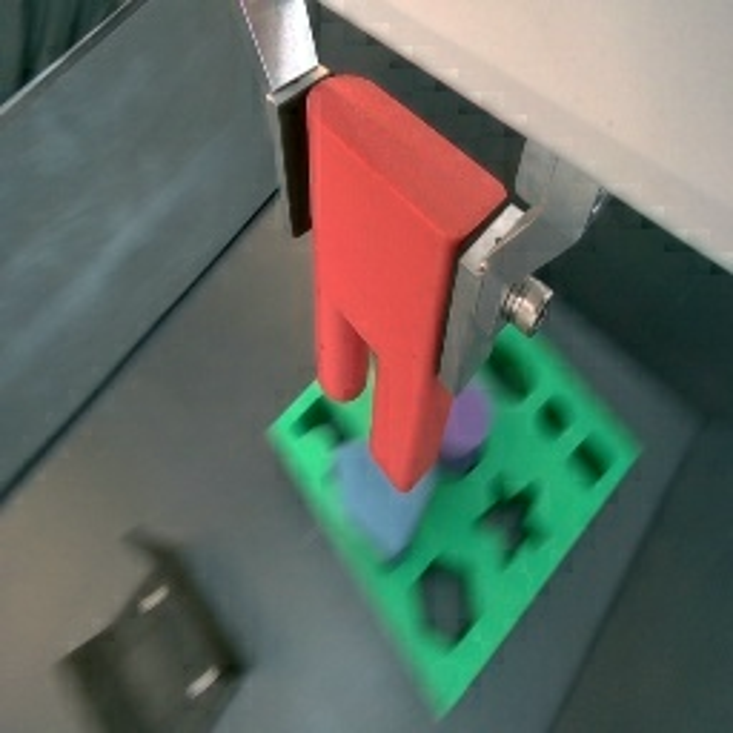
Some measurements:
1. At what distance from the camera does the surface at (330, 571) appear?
Approximately 418 millimetres.
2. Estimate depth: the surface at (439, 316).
Approximately 121 millimetres.
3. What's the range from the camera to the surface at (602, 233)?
Approximately 413 millimetres.
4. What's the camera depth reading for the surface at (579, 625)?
Approximately 385 millimetres.
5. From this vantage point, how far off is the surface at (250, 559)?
Approximately 428 millimetres.
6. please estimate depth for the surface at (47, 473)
Approximately 475 millimetres.
